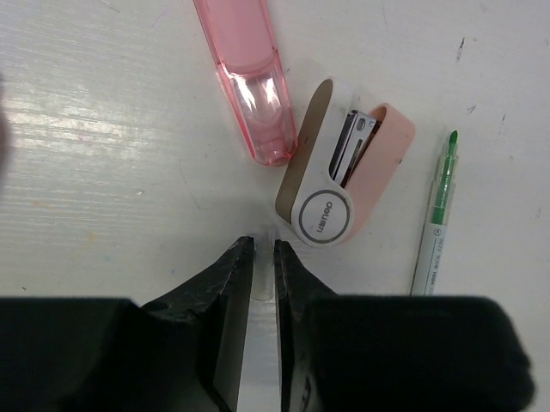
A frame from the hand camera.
**Which lies at the greater depth: pixel (223, 140) or pixel (388, 262)?**
pixel (388, 262)

**Pixel (211, 387) vs pixel (430, 293): is the first one nearer the camera? Yes or no?**
yes

**Where along the depth axis is pixel (483, 247), counting from the camera?**
7.1 inches

**Depth to pixel (435, 205), please.**
6.5 inches

**Can you measure pixel (211, 387) to pixel (483, 247)?**
6.6 inches

